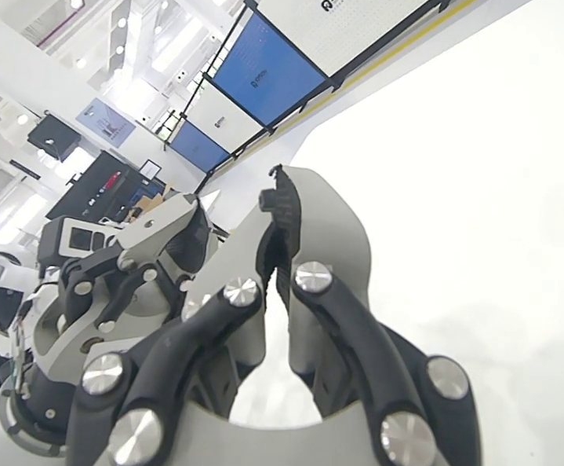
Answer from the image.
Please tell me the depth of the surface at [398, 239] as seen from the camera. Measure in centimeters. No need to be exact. That's 31cm.
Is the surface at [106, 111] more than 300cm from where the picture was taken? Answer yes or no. Yes.
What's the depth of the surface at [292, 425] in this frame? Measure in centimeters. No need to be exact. I'd say 29cm.
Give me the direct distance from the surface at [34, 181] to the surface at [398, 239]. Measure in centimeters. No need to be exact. About 668cm apart.
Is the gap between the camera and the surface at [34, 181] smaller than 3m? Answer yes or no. No.
